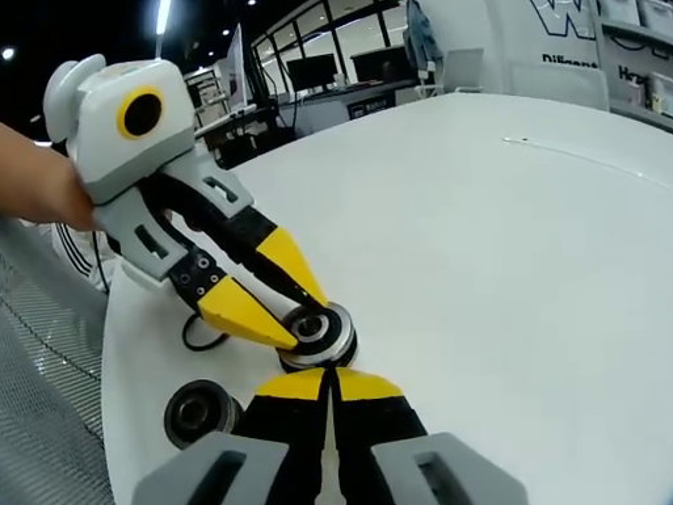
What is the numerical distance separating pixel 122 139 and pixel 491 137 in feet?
1.57

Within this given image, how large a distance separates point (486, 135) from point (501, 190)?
8.57 inches

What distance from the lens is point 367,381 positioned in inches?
3.73

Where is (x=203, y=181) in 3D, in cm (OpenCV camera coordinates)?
(-7.8, -4.1, 14.7)

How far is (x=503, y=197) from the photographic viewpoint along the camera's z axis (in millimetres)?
227

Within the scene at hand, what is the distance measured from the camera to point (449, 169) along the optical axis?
30.2 cm

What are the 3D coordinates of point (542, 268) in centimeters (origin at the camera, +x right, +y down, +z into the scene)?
(13.8, 1.2, 14.8)

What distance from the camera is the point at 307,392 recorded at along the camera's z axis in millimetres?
85

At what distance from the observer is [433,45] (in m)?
1.66

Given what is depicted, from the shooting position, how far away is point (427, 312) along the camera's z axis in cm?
15.1

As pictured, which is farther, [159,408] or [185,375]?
[185,375]

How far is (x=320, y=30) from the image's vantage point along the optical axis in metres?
3.12

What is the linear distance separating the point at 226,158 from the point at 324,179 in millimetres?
2899

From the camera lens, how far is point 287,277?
14.3cm

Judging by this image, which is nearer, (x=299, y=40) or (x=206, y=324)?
(x=206, y=324)

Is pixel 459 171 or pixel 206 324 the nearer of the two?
pixel 206 324

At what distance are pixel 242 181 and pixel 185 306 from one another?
1.021 ft

